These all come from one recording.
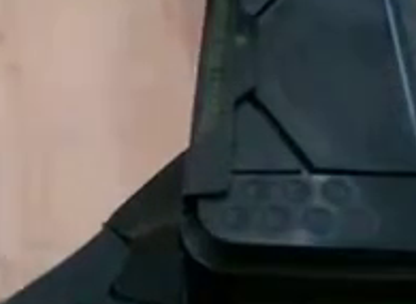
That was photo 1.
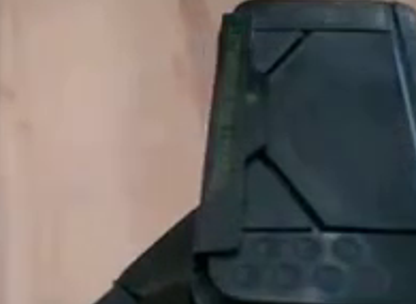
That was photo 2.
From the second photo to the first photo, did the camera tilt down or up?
down
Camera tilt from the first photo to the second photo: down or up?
up
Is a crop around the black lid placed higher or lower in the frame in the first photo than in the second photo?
higher
